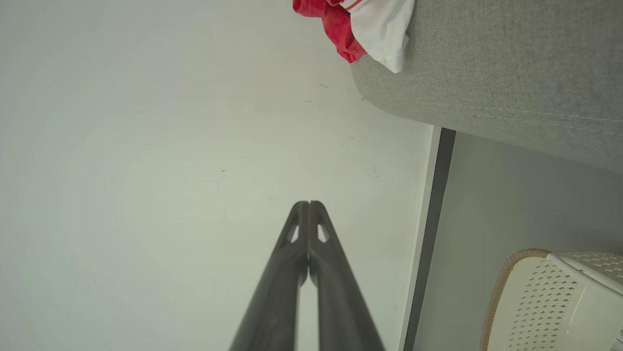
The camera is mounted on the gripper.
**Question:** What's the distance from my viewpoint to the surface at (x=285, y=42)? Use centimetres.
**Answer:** About 55.9 centimetres

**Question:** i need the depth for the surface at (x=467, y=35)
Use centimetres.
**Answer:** About 16.8 centimetres

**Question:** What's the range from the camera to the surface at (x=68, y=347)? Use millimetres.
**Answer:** About 763 millimetres

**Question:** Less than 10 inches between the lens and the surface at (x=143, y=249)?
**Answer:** No

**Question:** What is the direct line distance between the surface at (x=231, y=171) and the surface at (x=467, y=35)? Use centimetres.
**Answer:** About 56.3 centimetres

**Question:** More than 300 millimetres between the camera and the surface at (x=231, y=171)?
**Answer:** Yes

